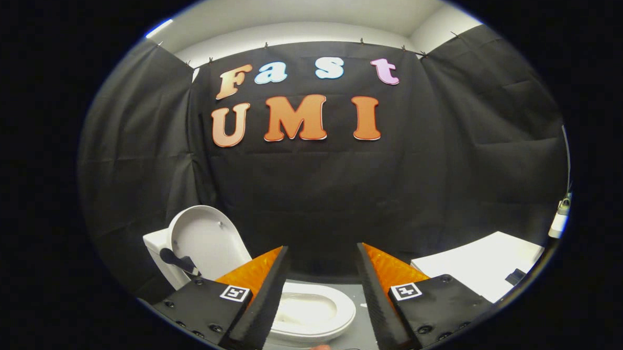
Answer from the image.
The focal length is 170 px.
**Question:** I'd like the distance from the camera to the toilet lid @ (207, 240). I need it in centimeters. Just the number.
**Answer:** 49.4

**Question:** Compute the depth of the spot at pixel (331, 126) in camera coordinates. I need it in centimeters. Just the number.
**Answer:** 107.5

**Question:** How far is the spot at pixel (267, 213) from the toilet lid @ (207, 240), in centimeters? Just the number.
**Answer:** 74.1

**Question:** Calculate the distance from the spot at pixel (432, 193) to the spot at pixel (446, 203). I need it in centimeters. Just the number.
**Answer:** 16.2

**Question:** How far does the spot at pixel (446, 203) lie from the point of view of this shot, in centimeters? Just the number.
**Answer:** 93.5

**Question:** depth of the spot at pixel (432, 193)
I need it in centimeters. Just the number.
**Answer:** 99.4

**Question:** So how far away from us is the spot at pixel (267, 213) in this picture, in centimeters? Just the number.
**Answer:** 123.0

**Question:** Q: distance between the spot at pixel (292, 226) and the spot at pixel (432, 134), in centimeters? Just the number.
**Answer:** 131.3

